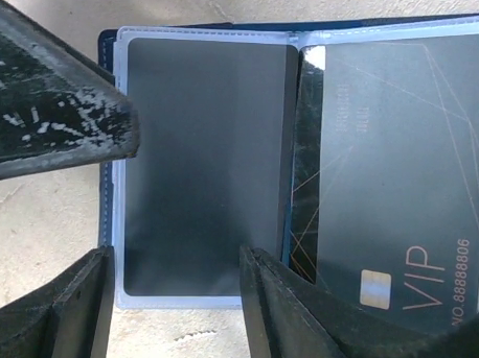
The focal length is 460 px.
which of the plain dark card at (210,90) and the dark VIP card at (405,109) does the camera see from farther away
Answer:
plain dark card
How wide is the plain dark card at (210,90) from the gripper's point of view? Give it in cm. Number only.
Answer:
5.7
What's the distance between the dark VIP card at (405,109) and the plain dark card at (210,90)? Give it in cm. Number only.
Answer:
6.1
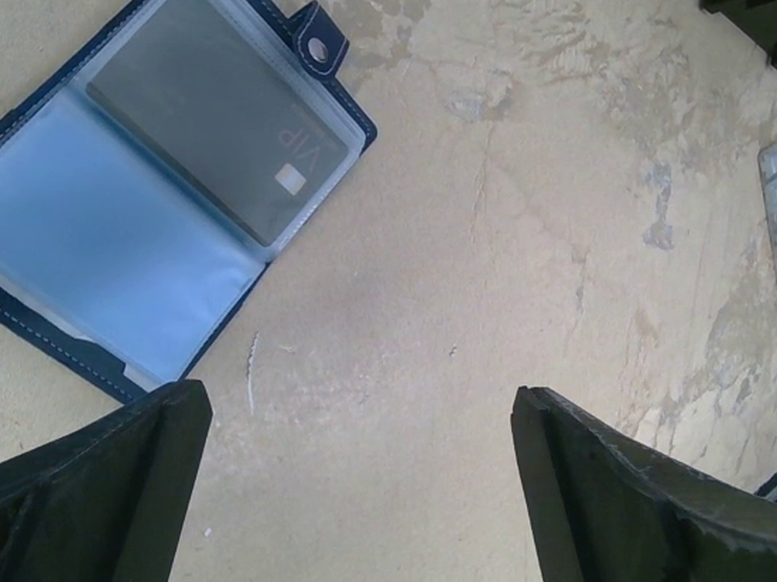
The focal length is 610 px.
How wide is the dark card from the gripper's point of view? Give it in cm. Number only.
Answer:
5.4
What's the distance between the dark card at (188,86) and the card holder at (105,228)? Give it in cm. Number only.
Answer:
5.9
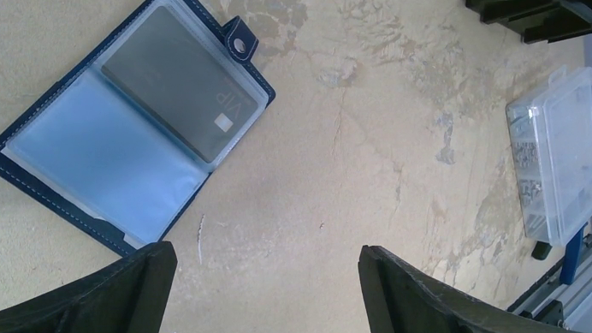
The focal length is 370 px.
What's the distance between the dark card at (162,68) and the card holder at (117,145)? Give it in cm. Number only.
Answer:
5.4
